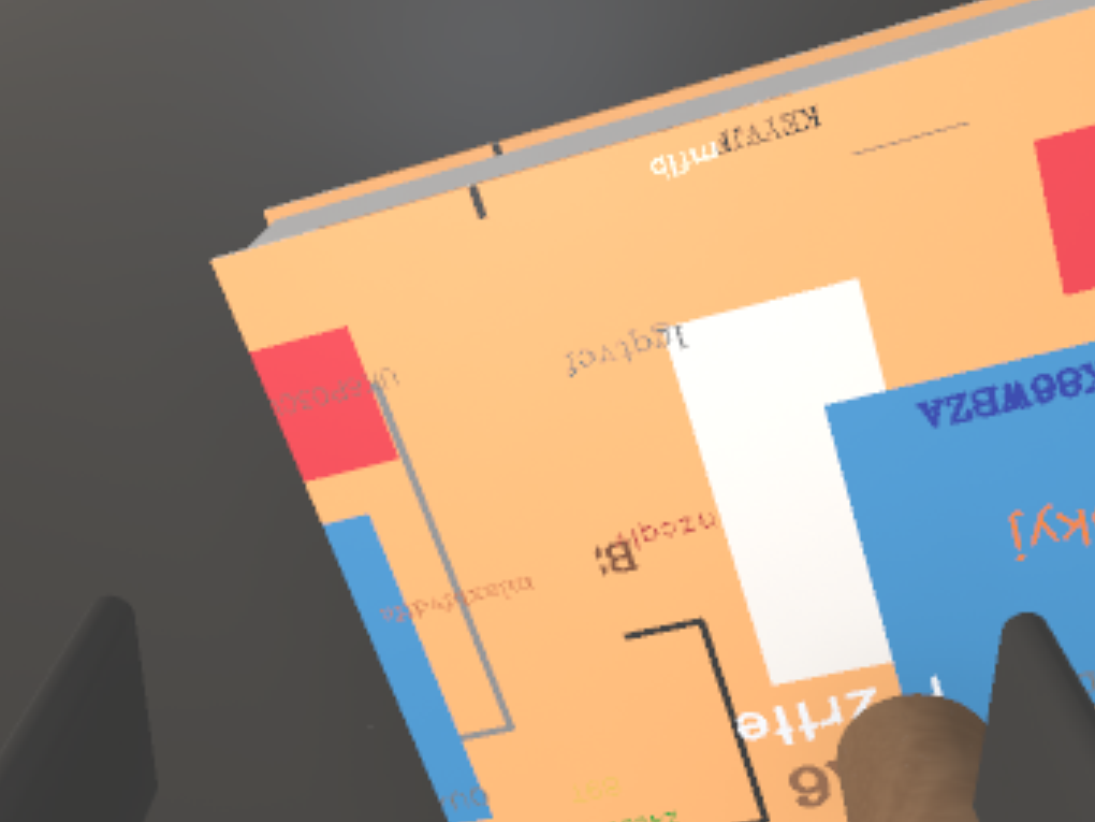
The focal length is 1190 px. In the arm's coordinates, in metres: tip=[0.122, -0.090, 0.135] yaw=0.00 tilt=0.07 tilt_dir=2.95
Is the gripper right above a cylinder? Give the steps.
Cylinder: at (913, 784)
Spot straight below the gripper: (601, 374)
Error right in the image ≈ 0.047 m
Error up in the image ≈ -0.054 m
Image right, in the arm's axes = (cos(yaw), sin(yaw)) = (cos(0.00), sin(0.00)) = (1.000, 0.000)
Image up, in the arm's axes = (-sin(yaw), cos(yaw)) = (0.000, 1.000)
Move = error right * image right + error up * image up = 0.047 * (1.000, 0.000) + (-0.054) * (0.000, 1.000) = (0.047, -0.054) m
Goal = tip + move = (0.122, -0.090) + (0.047, -0.054) = (0.169, -0.144) m
Distance to move = sqrt(0.047^2 + (-0.054)^2) = 0.072 m
Lined up (within 0.02 m)? 0.072 >= 0.02, so no
